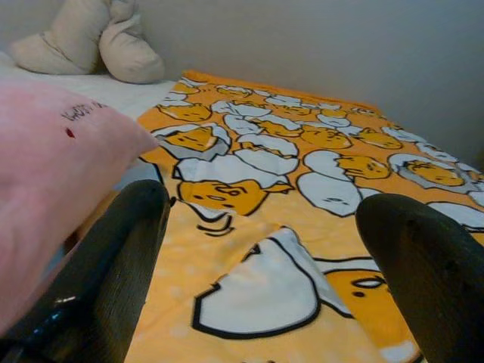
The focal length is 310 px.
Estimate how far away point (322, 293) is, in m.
0.277
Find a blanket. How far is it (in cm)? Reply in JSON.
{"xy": [266, 277], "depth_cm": 27.6}
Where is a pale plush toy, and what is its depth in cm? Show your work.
Position in the image: (88, 26)
Endpoints: (17, 41), (144, 41)
Apparent size = 144 - 17 = 127 px
Actual size ≈ 41.6 cm
Depth = focal length × actual size / apparent size = 310 × 41.6 / 127 = 101.5 cm
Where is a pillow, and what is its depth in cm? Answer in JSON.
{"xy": [68, 147], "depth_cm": 27.8}
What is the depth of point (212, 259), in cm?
30.4
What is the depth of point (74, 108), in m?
0.320
